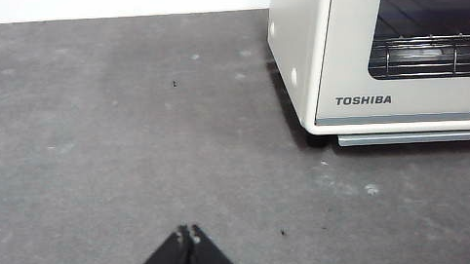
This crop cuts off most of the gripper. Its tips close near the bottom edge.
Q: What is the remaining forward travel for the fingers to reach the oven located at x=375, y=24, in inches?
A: 8.3 in
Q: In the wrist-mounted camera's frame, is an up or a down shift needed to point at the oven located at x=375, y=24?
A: up
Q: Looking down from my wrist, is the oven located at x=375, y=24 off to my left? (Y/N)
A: N
